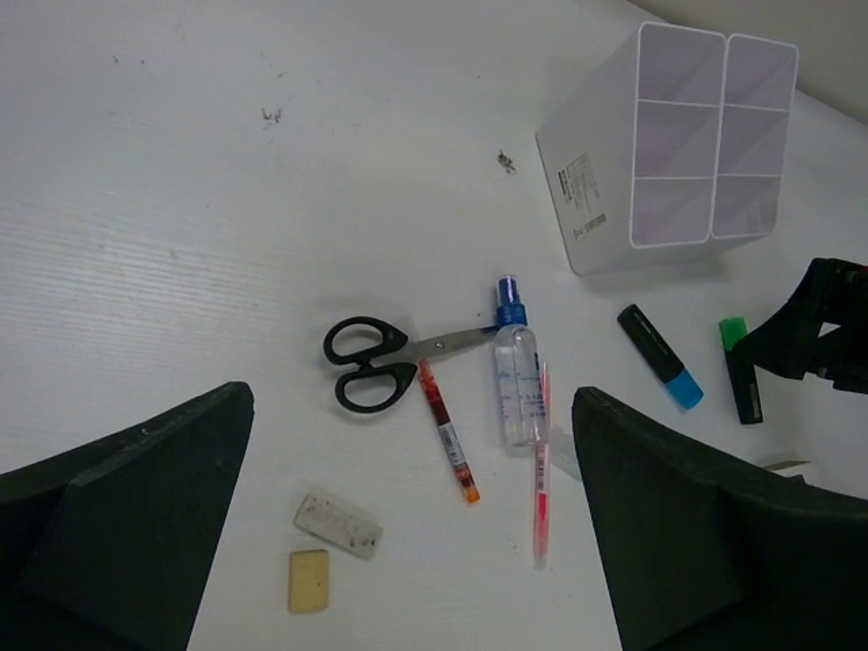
Q: To line the scissors at pixel (399,356) up horizontally with the sticker at pixel (577,176) in the image, which way should it not slide, right or left?
A: right
B: left
A: B
Q: Suppose someone at the camera is told the blue-capped highlighter at pixel (661,358) is rightward of the scissors at pixel (399,356). Were they told the truth?
A: no
B: yes
A: B
Q: Which edge of the photo, right or left, is the sticker at pixel (577,176) farther from?
A: left
B: right
A: A
